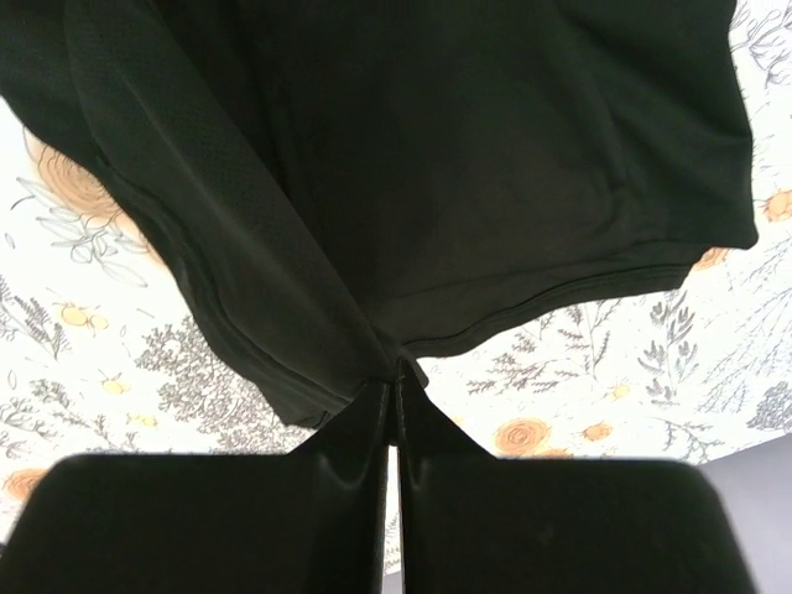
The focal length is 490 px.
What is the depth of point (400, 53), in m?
0.181
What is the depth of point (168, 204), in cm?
18.8
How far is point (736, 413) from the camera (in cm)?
33.9
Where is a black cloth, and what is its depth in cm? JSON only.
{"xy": [364, 185], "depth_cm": 20.9}
